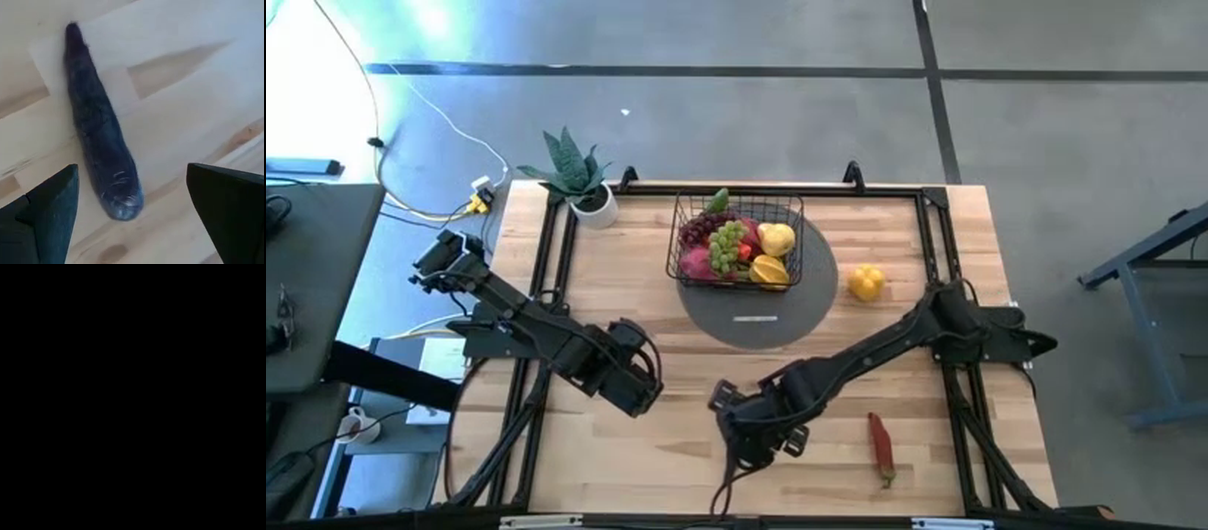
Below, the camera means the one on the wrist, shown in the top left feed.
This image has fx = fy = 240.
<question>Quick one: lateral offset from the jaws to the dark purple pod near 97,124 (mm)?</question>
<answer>22mm to the left.</answer>
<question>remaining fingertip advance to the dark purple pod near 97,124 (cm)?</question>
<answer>The dark purple pod near 97,124 is 7.4cm ahead.</answer>
